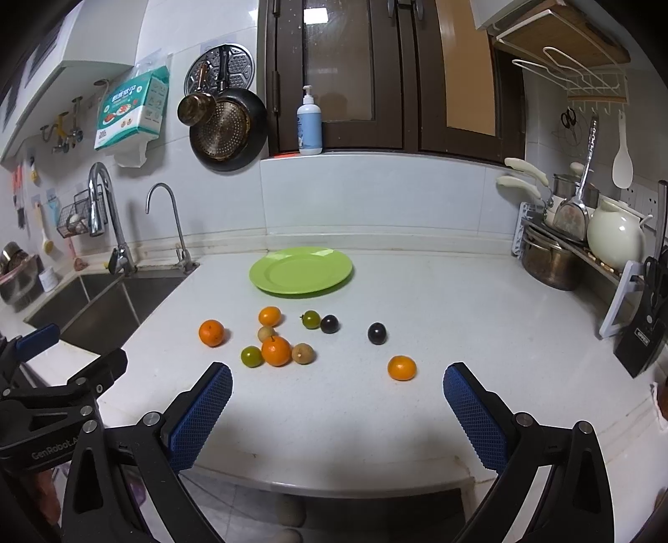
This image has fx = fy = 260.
Question: Looking at this photo, what's the depth of the spot at pixel (306, 88) (centimeters)?
Answer: 48.6 centimeters

Question: Which of the two, the spot at pixel (473, 369) or the spot at pixel (332, 91), is further from the camera?
Answer: the spot at pixel (332, 91)

Question: the depth at the spot at pixel (488, 116) (centimeters)?
Answer: 52.2 centimeters

Question: Report the depth value at the spot at pixel (227, 201). (Unit: centimeters)
Answer: 62.5 centimeters

Question: Estimate the camera's range to the spot at pixel (257, 186). (Unit: centimeters)
Answer: 60.4 centimeters

